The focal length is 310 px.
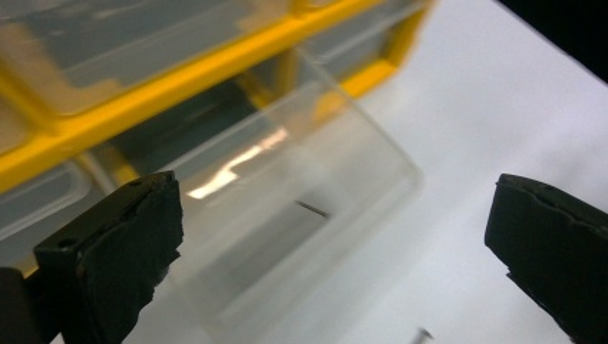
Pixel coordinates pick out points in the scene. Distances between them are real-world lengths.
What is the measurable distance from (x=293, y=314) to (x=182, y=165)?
0.13 meters

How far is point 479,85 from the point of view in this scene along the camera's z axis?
0.32 metres

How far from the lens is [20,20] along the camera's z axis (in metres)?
0.09

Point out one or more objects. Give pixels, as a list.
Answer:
- small screw [422, 336]

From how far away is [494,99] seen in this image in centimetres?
31.9

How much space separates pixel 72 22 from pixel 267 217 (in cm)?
16.8

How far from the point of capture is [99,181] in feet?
0.42

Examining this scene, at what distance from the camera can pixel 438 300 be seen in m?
0.23

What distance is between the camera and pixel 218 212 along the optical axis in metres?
0.23

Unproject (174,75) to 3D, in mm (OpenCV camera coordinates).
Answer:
(-57, -43, 137)

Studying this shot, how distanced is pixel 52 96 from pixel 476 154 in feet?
1.01

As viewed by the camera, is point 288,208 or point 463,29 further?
point 463,29

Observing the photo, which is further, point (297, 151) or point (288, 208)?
point (297, 151)

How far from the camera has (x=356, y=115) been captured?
6.50 inches

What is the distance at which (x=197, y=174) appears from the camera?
0.521 ft

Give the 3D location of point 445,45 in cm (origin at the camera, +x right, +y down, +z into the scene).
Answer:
(15.6, -14.1, 34.2)

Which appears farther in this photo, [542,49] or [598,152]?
[542,49]

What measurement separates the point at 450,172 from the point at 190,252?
226 mm
